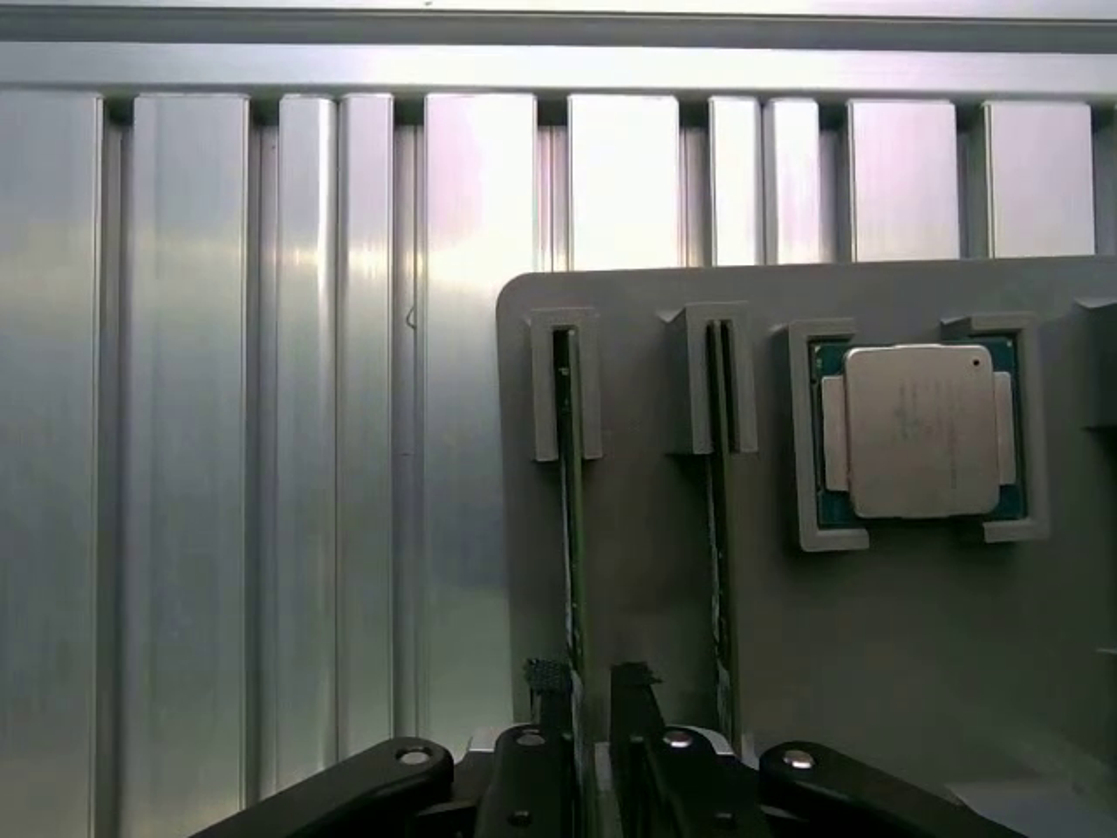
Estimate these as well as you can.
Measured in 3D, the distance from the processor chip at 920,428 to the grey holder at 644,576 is 0.078 metres.
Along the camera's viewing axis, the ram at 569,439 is 0.159 metres out.
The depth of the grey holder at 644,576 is 0.179 metres.
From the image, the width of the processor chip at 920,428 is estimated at 0.037 metres.
